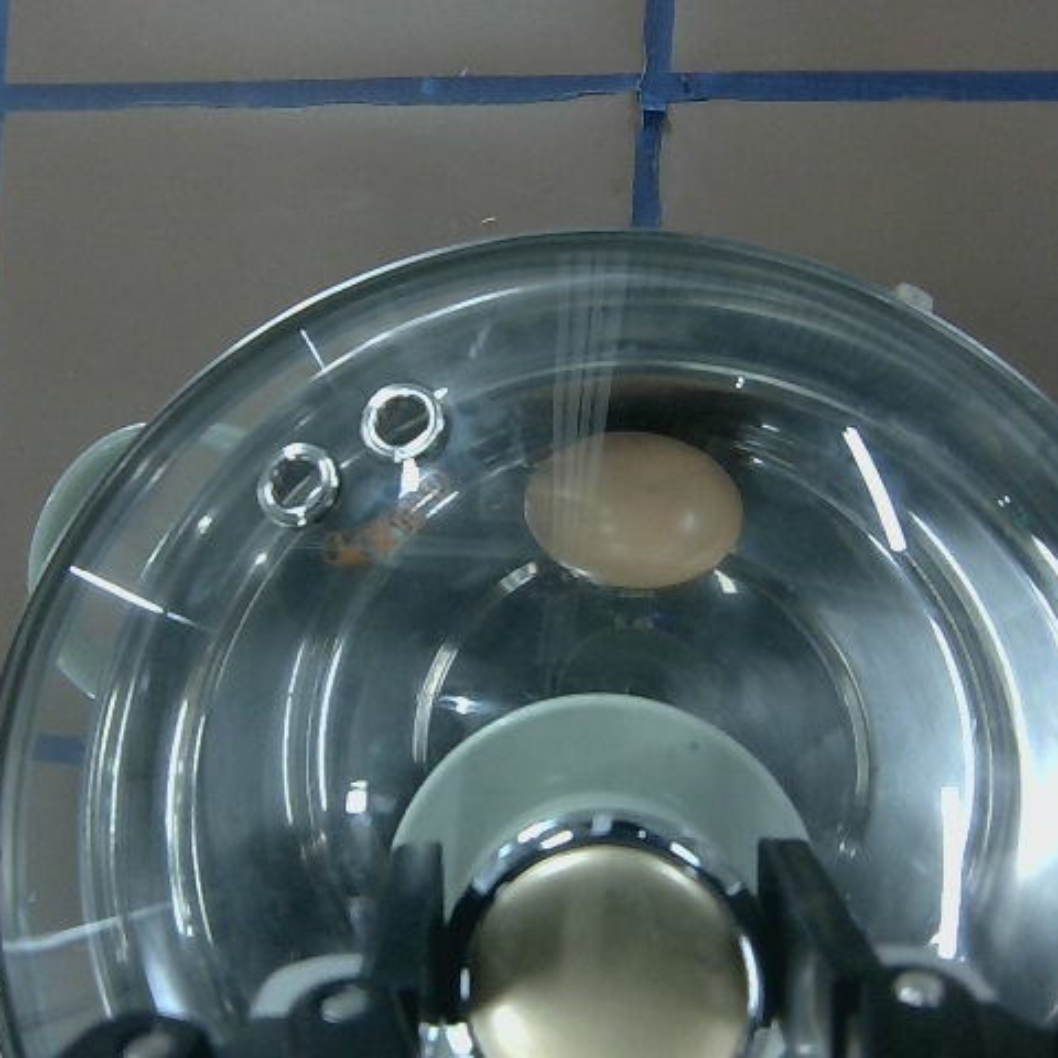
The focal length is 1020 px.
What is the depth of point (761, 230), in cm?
33.9
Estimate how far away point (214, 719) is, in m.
0.241
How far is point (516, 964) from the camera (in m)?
0.136
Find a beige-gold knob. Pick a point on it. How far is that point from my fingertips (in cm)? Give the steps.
Where the fingertips would meet: pixel (600, 905), depth ≈ 16.0 cm
Beige-gold knob: pixel (605, 959), depth ≈ 13.6 cm
Forward = object depth - fingertip depth = 13.6 - 16.0 = -2.4 cm
Right of the fingertips ≈ -0.1 cm
Down from the fingertips ≈ -0.2 cm
Total distance = √(forward² + right² + down²) = √((-2.4)² + (-0.1)² + (-0.2)²) = 2.4 cm
